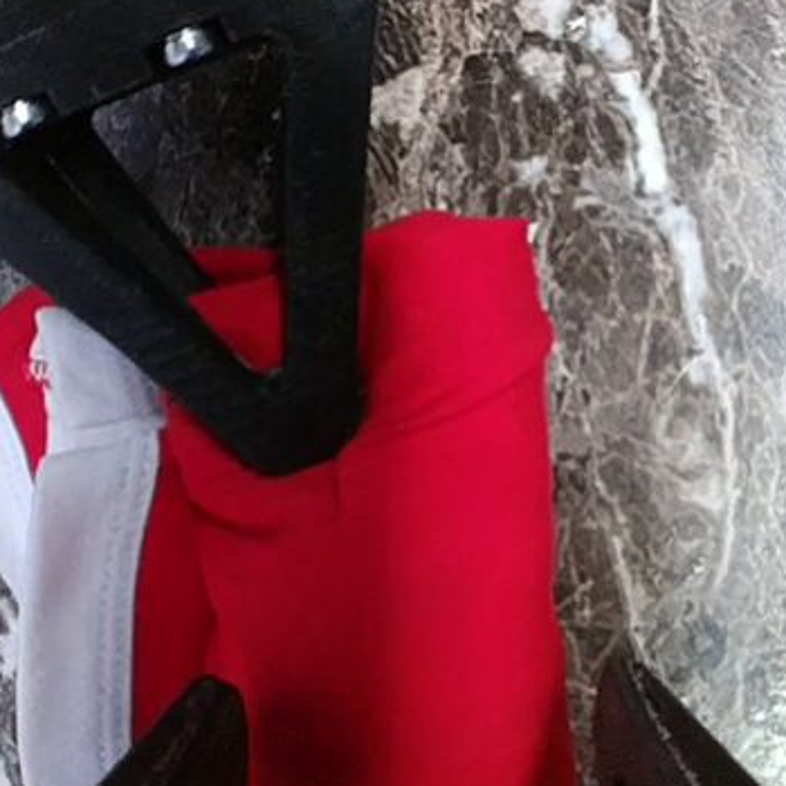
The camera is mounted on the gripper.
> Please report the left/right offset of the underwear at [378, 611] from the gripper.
0.6 centimeters to the left, more or less.
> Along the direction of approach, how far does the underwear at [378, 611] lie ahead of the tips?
Close to 1.0 centimeters.
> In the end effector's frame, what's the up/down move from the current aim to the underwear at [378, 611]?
Moving 0.9 centimeters up aligns it.
